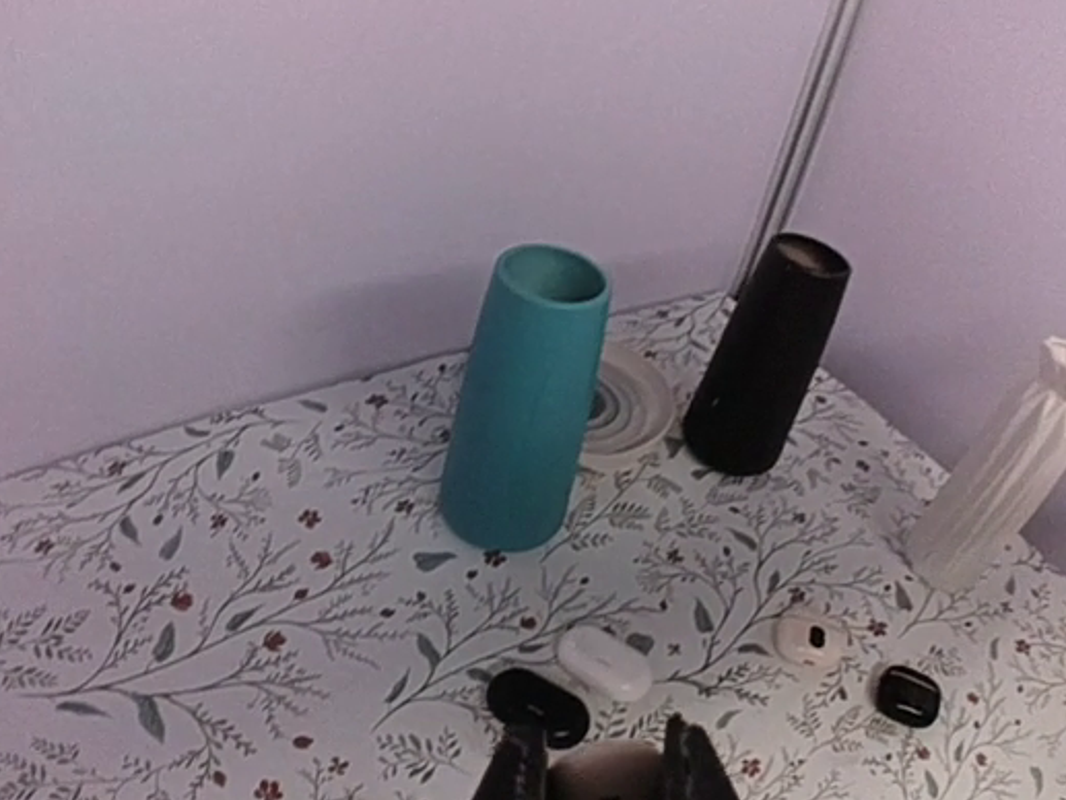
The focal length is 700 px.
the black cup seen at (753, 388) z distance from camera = 57.9 centimeters.
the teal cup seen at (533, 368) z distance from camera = 40.6 centimeters.
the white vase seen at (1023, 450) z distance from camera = 47.9 centimeters.
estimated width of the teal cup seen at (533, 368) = 8.3 centimeters.
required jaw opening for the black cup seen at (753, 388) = 8.2 centimeters.
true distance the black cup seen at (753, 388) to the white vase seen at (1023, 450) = 23.0 centimeters.
